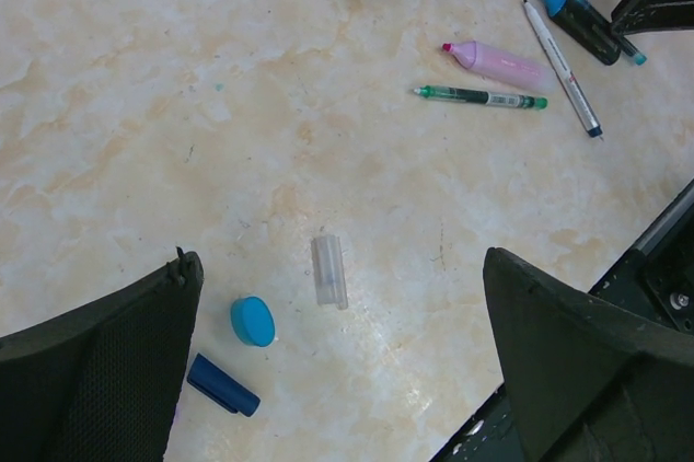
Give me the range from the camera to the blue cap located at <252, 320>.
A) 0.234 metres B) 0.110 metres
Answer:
A
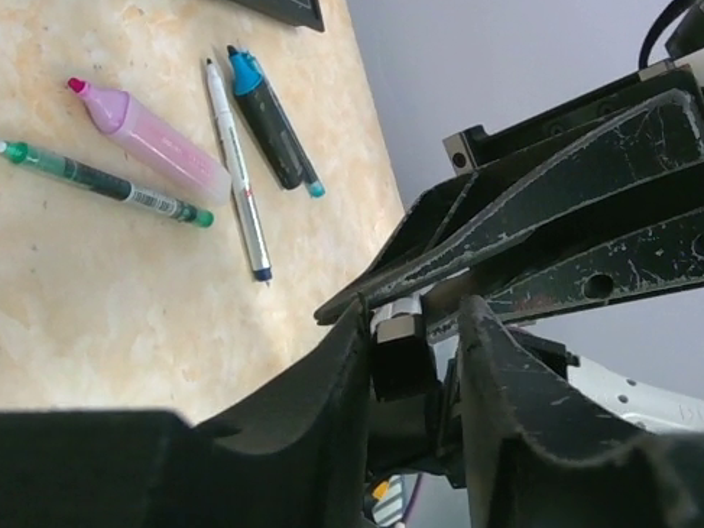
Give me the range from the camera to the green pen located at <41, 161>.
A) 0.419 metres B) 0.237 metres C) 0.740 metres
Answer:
B
